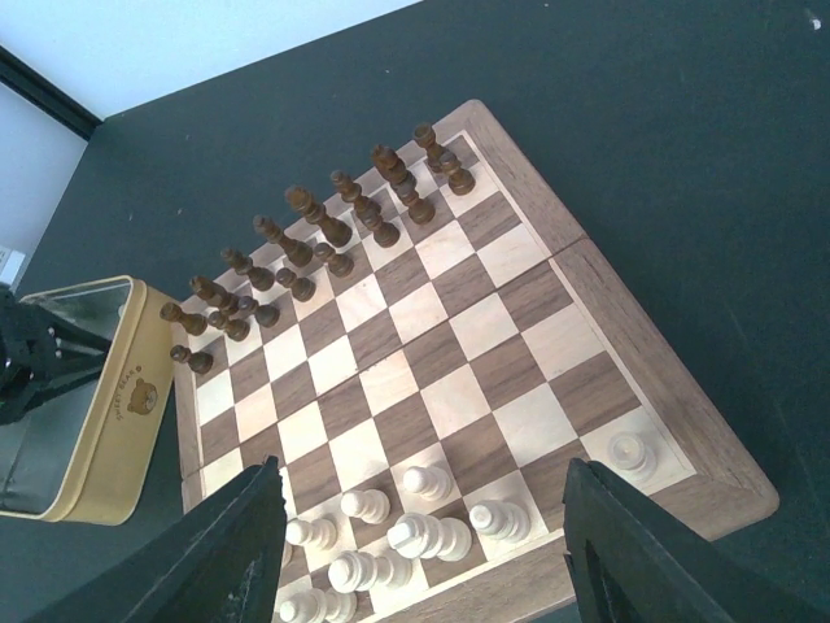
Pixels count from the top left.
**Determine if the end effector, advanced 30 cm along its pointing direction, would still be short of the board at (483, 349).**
No

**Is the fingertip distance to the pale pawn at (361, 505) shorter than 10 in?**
Yes

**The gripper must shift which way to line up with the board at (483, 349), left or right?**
Right

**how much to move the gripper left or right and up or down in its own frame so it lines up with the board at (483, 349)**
Right 3.2 cm, down 6.1 cm

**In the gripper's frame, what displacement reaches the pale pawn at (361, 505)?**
Left 2.7 cm, down 11.1 cm, forward 10.1 cm

